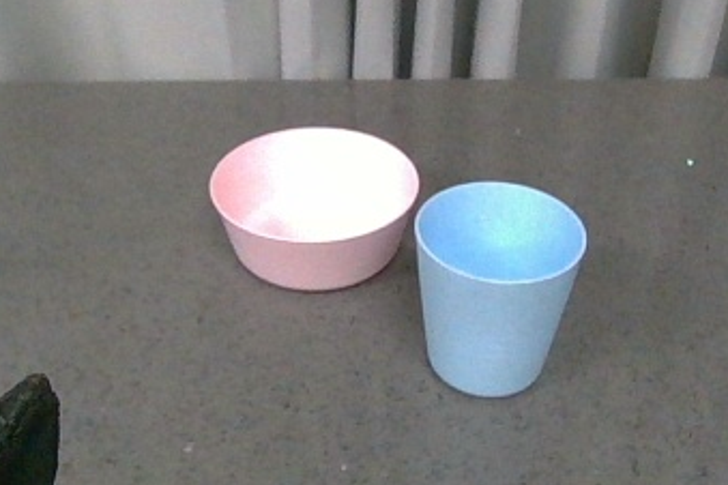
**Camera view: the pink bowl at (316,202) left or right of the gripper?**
Left, no doubt.

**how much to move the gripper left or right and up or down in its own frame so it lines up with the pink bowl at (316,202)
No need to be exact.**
You'd move 1 inch to the left and 8 inches down.

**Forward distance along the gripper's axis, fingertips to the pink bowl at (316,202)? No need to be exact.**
Roughly 16 inches.

